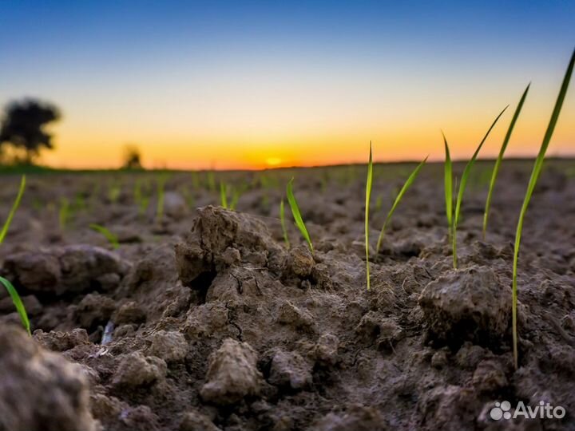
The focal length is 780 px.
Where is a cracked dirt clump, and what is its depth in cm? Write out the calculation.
Location: (231, 373)
Edges: (216, 404), (247, 343)
Size in the image = √((247 - 216)² + (404 - 343)²) = 68 px
Physical size ≈ 2.6 cm
Distance = focal length × physical size / size in the image = 780 × 2.6 / 68 = 29.8 cm
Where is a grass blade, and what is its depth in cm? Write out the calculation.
Location: (528, 199)
Edges: (513, 364), (573, 50)
Size in the image = √((573 - 513)² + (364 - 50)²) = 320 px
Physical size ≈ 12.3 cm
Distance = focal length × physical size / size in the image = 780 × 12.3 / 320 = 30.0 cm
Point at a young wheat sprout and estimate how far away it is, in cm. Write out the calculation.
Location: (462, 190)
Edges: (454, 266), (505, 107)
Size in the image = √((505 - 454)² + (266 - 107)²) = 167 px
Physical size ≈ 7.6 cm
Distance = focal length × physical size / size in the image = 780 × 7.6 / 167 = 35.5 cm
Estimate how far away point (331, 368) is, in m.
0.31
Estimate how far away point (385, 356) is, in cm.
32.0
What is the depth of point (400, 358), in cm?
31.6
